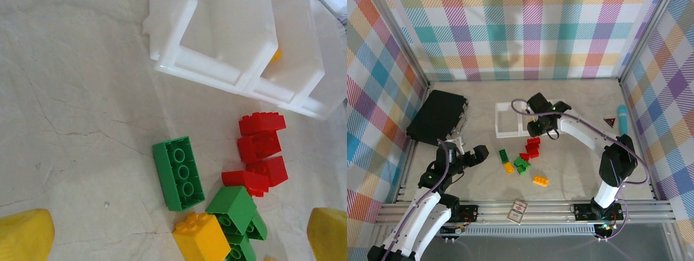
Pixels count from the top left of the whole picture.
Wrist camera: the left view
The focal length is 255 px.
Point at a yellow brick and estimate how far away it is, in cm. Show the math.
Position in the image: (200, 241)
Endpoints: (181, 252), (223, 231)
Apparent size = √((223 - 181)² + (252 - 231)²) = 47 px
Actual size ≈ 4.4 cm
Depth = focal length · actual size / apparent size = 255 · 4.4 / 47 = 23.9 cm
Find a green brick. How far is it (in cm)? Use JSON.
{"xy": [179, 172], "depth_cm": 24.3}
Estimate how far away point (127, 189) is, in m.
0.221
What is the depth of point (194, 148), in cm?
28.1
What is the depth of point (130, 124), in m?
0.237
